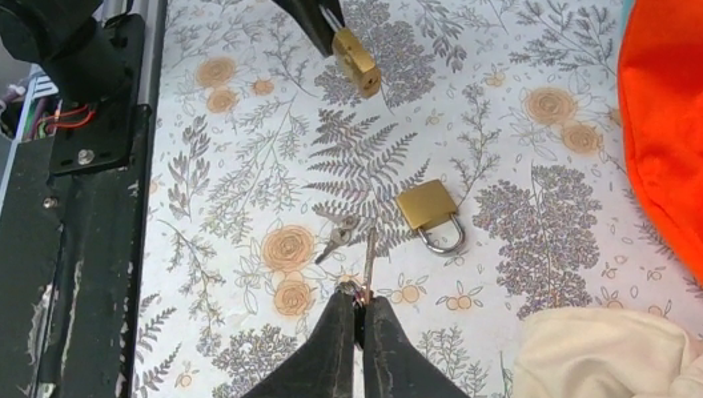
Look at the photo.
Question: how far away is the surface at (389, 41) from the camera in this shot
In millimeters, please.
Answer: 539 mm

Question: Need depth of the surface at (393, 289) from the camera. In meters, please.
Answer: 0.395 m

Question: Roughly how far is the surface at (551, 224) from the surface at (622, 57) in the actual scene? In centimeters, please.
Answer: 11.8 cm

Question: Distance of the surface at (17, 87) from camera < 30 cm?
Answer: nope

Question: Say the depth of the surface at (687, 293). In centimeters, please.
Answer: 35.9 cm

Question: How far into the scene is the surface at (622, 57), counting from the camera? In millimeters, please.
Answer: 367 mm

